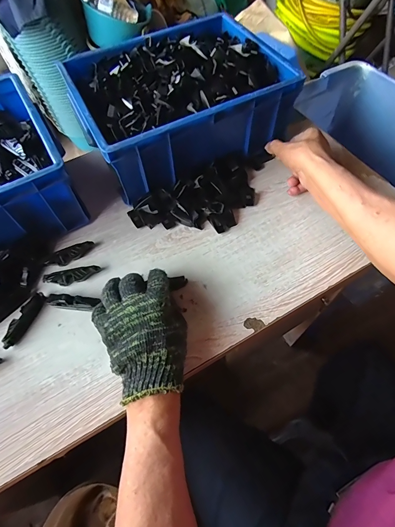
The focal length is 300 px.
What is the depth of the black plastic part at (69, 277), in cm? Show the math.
Endpoints: (42, 280), (102, 269)
Physical size ≈ 9.0 cm
Size in the image = √((102 − 42)² + (280 − 269)²) = 61 px
Depth = focal length × physical size / size in the image = 300 × 9.0 / 61 = 44.3 cm
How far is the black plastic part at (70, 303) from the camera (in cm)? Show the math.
Endpoints: (46, 298), (97, 304)
Physical size ≈ 7.3 cm
Size in the image = √((97 − 46)² + (304 − 298)²) = 51 px
Depth = focal length × physical size / size in the image = 300 × 7.3 / 51 = 42.9 cm
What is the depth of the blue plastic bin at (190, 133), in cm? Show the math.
Endpoints: (86, 137), (281, 55)
Physical size ≈ 37.3 cm
Size in the image = √((281 − 86)² + (137 − 55)²) = 212 px
Depth = focal length × physical size / size in the image = 300 × 37.3 / 212 = 52.8 cm
